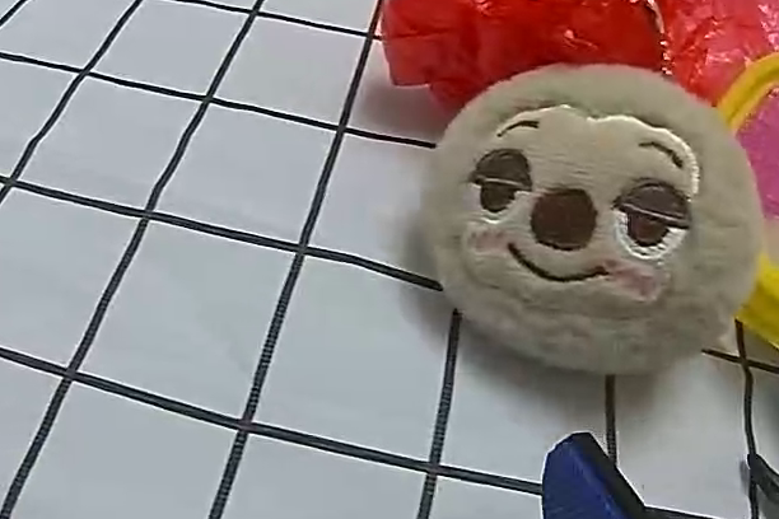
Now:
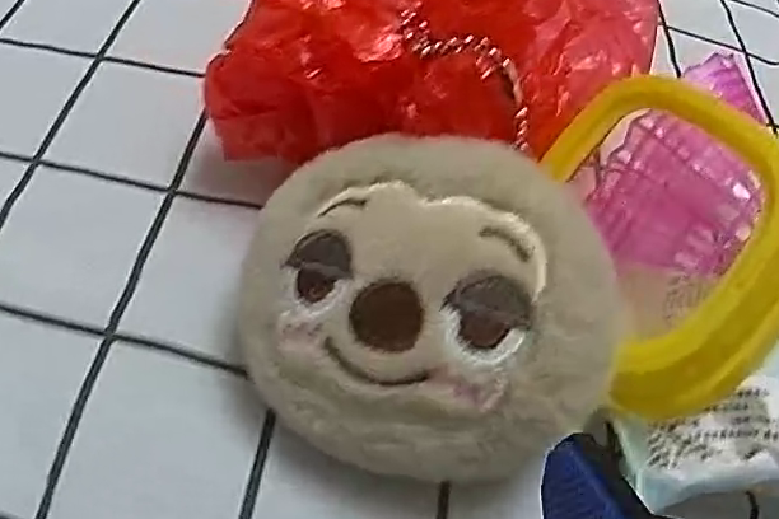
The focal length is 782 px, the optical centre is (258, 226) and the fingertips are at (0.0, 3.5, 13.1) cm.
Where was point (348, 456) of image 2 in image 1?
[531, 350]
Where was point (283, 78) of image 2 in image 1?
[454, 2]
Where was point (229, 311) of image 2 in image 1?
[413, 229]
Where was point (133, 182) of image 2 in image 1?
[303, 119]
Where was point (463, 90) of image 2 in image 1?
[615, 19]
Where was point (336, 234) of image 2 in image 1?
[514, 151]
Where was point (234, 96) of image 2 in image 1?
[407, 14]
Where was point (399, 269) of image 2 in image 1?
[572, 178]
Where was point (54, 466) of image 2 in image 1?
[259, 365]
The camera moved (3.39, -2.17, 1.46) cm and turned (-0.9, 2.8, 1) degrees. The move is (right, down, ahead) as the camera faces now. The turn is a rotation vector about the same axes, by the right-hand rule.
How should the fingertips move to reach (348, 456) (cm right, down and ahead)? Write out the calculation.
Match in image 1: (531, 350)
Lens distortion: too large to triangulate
Depth ≈ 14.1 cm
Right of the camera ≈ 1.7 cm
Down from the camera ≈ 4.3 cm
From the fingertips = (right, down, depth) - fingertips = (1.7, 4.3, 14.1) - (0.0, 3.5, 13.1) = (1.7, 0.8, 1.0) cm
Would closing now pinch that exact spot? maybe
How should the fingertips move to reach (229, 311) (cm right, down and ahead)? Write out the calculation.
Match in image 1: (413, 229)
Lens distortion: small
Corrected for the turn = (413, 229) rotated by (0.9, -2.8, -1) degrees = (374, 214)
Disparity in x = 374 - 229 = 145 px
Pixels from centre = 374 - 258 = 116 px
Depth = (focal length * move right - pixels from centre * move ahead) / disparity = (782 * 3.39 - 116 * 1.46) / 145 = (2650.98 - 169.36) / 145 = 2481.62 / 145 = 17.1 cm
Right of the camera = (x - centre x) * depth / focal length = (229 - 258) * 17.1 / 782 = -0.6 cm
Down from the camera = (y - centre y) * depth / focal length = (311 - 226) * 17.1 / 782 = 1.9 cm
From the fingertips = (right, down, depth) - fingertips = (-0.6, 1.9, 17.1) - (0.0, 3.5, 13.1) = (-0.6, -1.6, 4.0) cm
Would closing now pinch that exact spot? no
